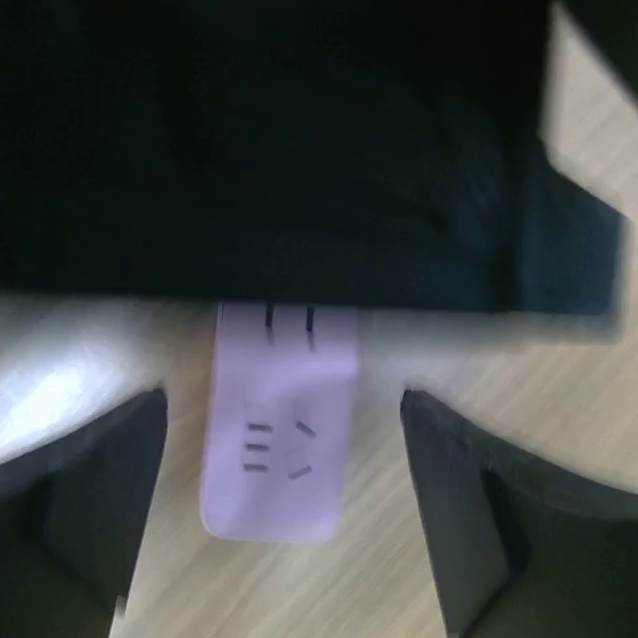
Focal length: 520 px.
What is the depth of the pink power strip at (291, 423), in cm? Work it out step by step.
Physical span ≈ 4.5 cm
Edge pixels: (210, 415), (349, 430)
Apparent span = √((349 − 210)² + (430 − 415)²) = 140 px
Depth = focal length × physical span ÷ apparent span = 520 × 4.5 ÷ 140 = 16.7 cm
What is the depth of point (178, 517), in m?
0.188
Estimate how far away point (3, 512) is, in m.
0.066
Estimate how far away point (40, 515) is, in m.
0.075
